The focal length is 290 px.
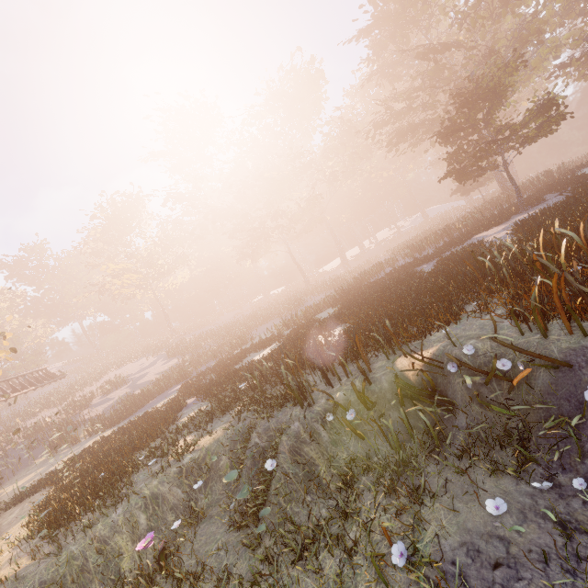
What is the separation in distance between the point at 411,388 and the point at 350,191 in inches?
2799

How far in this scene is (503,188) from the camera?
32.6 metres

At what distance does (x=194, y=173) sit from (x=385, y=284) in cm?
5277

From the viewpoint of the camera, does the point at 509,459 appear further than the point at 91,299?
No

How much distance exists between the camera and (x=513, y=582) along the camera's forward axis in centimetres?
306

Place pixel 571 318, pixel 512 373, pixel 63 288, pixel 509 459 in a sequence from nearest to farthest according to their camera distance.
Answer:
pixel 509 459 < pixel 571 318 < pixel 512 373 < pixel 63 288

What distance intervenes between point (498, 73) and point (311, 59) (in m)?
38.8

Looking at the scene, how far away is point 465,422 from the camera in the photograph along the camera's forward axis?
5.24 meters

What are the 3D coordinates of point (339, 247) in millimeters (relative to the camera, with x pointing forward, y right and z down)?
(55625, 8604, -8778)

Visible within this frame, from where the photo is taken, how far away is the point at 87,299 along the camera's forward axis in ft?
243

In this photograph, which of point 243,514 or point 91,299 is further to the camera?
point 91,299

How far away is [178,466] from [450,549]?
6.80 metres

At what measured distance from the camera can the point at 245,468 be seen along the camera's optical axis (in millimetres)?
7012

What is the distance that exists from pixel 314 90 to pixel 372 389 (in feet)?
191

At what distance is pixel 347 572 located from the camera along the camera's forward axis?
3768 millimetres

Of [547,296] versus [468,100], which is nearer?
[547,296]

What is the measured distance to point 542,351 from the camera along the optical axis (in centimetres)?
473

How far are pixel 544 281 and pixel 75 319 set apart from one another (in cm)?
9513

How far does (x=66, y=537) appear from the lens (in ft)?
23.7

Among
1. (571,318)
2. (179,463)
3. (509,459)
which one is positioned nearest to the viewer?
(509,459)

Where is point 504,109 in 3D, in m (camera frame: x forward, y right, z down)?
(17.91, 12.84, -11.22)

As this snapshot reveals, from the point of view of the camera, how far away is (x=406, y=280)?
15.1 metres

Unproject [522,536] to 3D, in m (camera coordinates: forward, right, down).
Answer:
(3.41, 2.65, 2.80)
